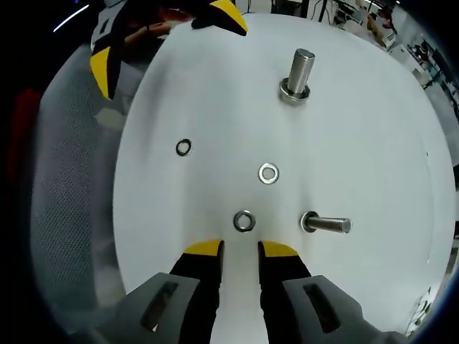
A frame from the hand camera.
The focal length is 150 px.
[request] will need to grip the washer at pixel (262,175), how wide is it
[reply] 1.9 centimetres or so.
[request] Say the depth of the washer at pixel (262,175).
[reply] Around 13.8 centimetres.
